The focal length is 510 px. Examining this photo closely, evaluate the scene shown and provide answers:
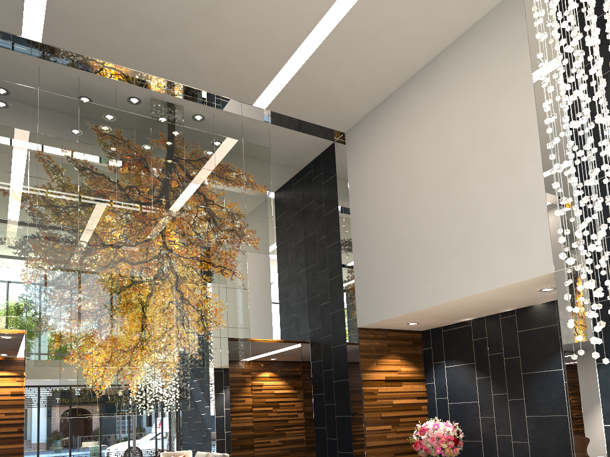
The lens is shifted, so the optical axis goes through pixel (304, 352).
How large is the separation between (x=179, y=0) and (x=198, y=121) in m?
2.24

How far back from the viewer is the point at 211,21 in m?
5.73

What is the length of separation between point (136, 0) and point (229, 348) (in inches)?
161

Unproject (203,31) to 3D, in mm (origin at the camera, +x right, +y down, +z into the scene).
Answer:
(-1162, -3665, 5877)

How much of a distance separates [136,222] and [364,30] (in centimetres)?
361

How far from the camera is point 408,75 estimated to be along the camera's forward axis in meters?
6.83

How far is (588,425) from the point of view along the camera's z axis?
473 centimetres

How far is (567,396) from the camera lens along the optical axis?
6253 mm

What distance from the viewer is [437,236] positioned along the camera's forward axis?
6.39m

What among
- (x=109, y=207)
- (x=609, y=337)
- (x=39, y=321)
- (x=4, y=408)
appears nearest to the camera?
(x=609, y=337)

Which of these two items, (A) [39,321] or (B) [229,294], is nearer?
(A) [39,321]

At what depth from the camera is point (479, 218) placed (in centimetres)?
584

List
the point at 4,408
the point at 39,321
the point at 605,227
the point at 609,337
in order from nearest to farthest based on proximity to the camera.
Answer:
1. the point at 605,227
2. the point at 609,337
3. the point at 39,321
4. the point at 4,408

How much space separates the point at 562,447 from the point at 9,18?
7978 millimetres

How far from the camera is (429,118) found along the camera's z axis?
656 cm

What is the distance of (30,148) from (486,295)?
18.6ft

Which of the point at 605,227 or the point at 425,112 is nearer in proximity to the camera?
the point at 605,227

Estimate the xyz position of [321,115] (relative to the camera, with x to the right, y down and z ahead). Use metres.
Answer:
(0.24, -3.52, 7.65)

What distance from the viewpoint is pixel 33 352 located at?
21.9ft

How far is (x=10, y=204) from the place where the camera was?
5.93 meters

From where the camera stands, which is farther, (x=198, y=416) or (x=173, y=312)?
(x=198, y=416)

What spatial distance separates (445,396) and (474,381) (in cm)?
60

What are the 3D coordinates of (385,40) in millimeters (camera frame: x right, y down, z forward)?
(961, -3735, 6162)
